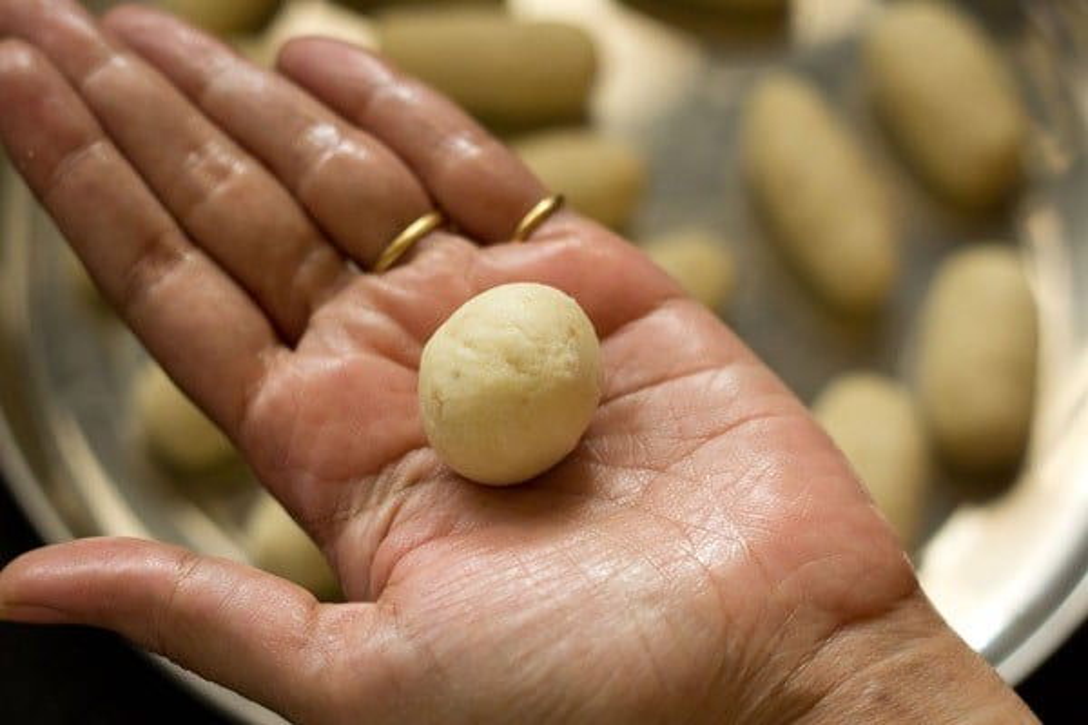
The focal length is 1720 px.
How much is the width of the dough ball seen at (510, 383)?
35 millimetres
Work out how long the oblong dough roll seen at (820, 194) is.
62 millimetres
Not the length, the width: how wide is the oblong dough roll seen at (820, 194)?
28 millimetres
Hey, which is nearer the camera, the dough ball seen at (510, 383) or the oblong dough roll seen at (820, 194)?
the dough ball
